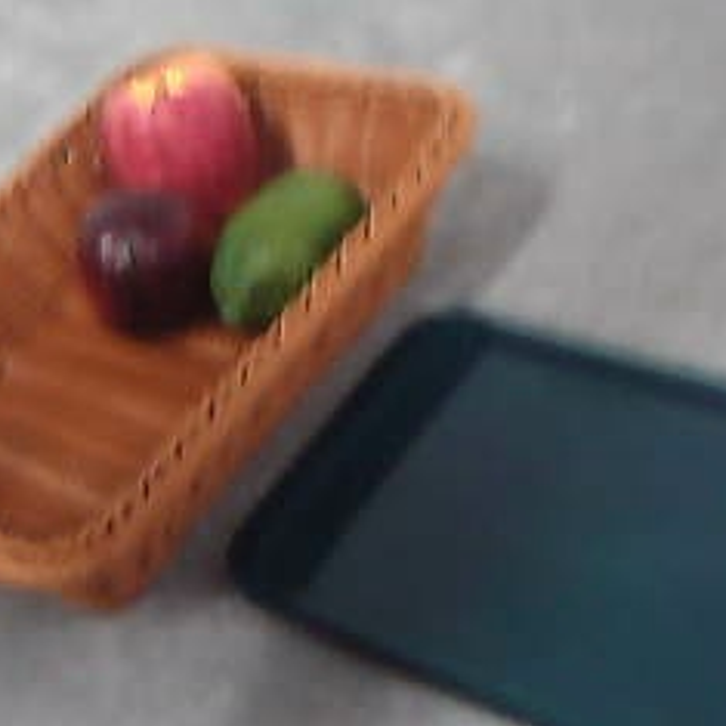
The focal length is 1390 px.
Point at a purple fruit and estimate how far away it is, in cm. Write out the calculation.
Position in the image: (143, 239)
Opposite edges: (146, 193), (146, 332)
Size in pixels = 332 - 193 = 139 px
Physical size: about 5.7 cm
Distance from the camera = focal length * physical size / size in pixels = 1390 * 5.7 / 139 = 57.0 cm
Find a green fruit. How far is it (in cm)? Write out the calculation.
Position in the image: (304, 211)
Opposite edges: (216, 303), (341, 179)
Size in pixels = sqrt((341 - 216)^2 + (303 - 179)^2) = 176 px
Physical size: about 7.2 cm
Distance from the camera = focal length * physical size / size in pixels = 1390 * 7.2 / 176 = 56.9 cm
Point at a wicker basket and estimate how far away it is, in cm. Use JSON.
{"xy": [81, 440], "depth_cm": 58.3}
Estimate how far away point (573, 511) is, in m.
0.498
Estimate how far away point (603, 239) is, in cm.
59.1
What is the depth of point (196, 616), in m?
0.517
